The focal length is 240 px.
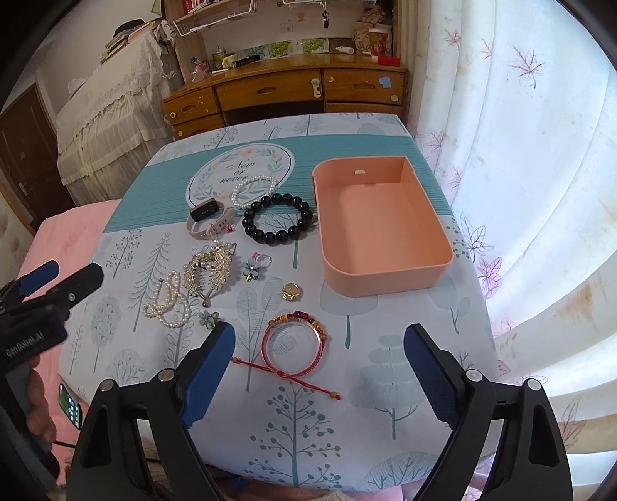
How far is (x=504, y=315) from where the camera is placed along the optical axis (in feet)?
0.87

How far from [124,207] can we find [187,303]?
36.2cm

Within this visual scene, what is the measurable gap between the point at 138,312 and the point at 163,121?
1299mm

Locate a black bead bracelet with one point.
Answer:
(278, 224)

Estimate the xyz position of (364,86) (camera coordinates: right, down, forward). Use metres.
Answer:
(0.193, -0.733, 0.755)

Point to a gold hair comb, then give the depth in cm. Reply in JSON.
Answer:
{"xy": [210, 272], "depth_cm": 27.2}

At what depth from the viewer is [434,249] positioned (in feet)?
0.80

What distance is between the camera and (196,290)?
0.26 metres

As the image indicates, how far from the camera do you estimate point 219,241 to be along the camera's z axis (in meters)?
0.30

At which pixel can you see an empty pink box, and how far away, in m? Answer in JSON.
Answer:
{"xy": [386, 227], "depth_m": 0.285}

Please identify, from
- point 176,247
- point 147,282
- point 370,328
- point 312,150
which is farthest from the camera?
point 312,150

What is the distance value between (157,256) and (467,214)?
1.818 feet

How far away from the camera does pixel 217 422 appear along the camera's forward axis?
178mm

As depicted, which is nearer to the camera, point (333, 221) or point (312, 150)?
point (333, 221)

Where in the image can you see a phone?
(71,409)

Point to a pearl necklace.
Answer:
(166, 305)

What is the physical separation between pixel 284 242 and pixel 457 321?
0.22m

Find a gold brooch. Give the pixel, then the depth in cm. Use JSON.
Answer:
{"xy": [291, 292], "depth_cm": 24.4}

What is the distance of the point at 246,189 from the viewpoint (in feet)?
1.16

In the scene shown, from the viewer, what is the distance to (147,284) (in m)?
0.27

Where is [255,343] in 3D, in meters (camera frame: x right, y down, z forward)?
(-0.063, 0.078, 0.222)

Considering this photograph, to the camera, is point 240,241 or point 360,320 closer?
point 360,320

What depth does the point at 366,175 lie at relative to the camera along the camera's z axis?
0.32 meters
